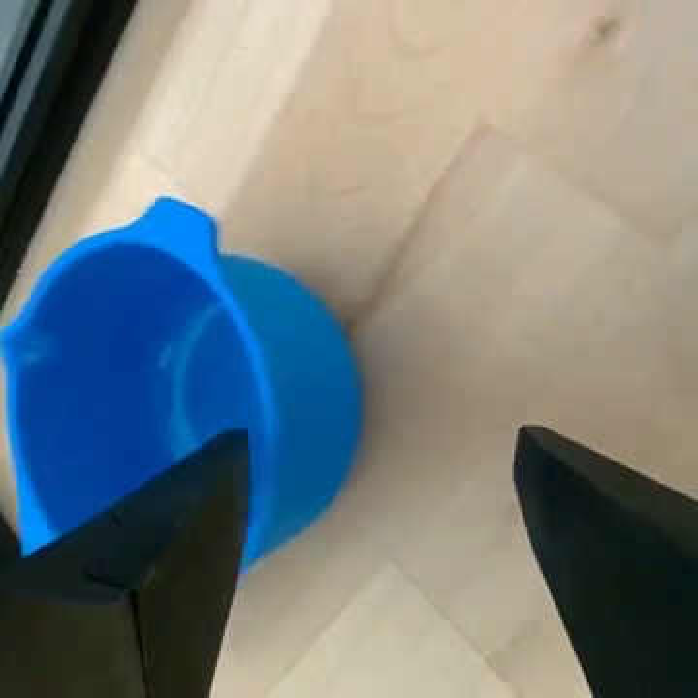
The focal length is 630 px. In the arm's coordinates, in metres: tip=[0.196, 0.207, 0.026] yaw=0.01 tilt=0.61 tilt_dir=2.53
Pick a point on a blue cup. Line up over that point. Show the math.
Blue cup: pixel (173, 346)
Spot straight below the gripper: (458, 437)
Gap right in the picture ≈ -0.081 m
Gap up in the picture ≈ 0.021 m
Picture right, in the arm's axes = (cos(yaw), sin(yaw)) = (cos(0.01), sin(0.01)) = (1.000, 0.010)
Picture up, in the arm's axes = (-sin(yaw), cos(yaw)) = (-0.010, 1.000)
Move = gap right · picture right + gap up · picture up = -0.081 · (1.000, 0.010) + 0.021 · (-0.010, 1.000) = (-0.081, 0.020) m
New position = tip + move = (0.196, 0.207) + (-0.081, 0.020) = (0.115, 0.227) m
Length of the move = √((-0.081)² + 0.020²) = 0.083 m
Lined up to begin with (within 0.02 m)? 0.083 ≥ 0.02, so no
